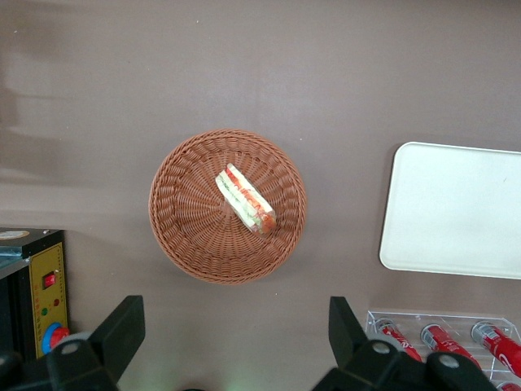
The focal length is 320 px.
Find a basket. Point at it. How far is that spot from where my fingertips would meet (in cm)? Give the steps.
Where the fingertips would meet: at (239, 301), depth ≈ 16.3 cm
Basket: at (175, 236), depth ≈ 61.8 cm
Ahead = object depth − fingertip depth = 61.8 − 16.3 = 45.5 cm
Right of the fingertips ≈ -15.9 cm
Down from the fingertips ≈ 2.0 cm
Distance = √(ahead² + right² + down²) = √(45.5² + (-15.9)² + 2.0²) = 48.2 cm
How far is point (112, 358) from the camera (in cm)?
11.7
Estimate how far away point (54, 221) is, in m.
0.635
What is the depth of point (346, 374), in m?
0.086
